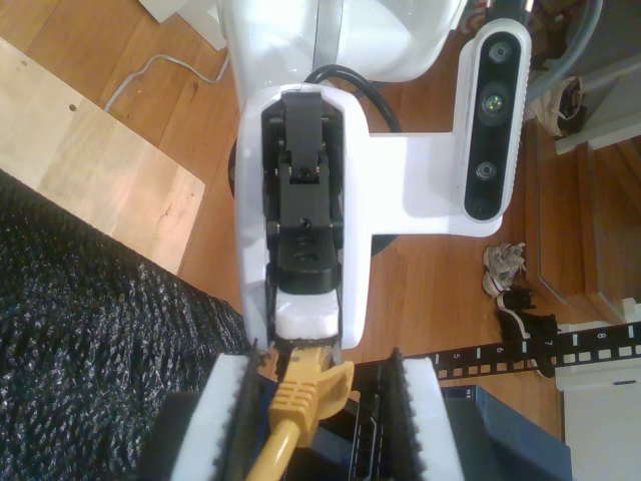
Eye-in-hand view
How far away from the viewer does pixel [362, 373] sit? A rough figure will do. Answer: I'd say 65 cm.
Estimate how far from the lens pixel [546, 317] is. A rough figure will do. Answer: 371 cm.
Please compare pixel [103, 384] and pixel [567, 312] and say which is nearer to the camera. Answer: Pixel [103, 384].
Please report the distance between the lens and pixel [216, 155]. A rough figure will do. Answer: Maybe 205 cm.
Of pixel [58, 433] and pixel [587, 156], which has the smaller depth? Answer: Going with pixel [58, 433].
